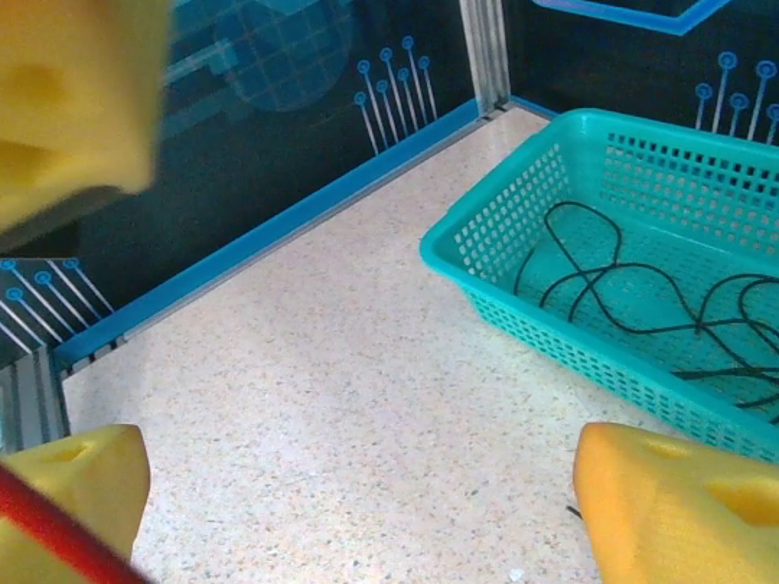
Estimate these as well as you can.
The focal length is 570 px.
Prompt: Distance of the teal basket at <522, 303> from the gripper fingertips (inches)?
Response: 14.0 in

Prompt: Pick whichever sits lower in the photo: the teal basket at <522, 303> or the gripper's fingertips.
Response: the gripper's fingertips

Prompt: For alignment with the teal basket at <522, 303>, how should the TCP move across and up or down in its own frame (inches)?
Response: right: 5.0 in / down: 6.1 in

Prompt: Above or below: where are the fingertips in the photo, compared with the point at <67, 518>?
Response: above

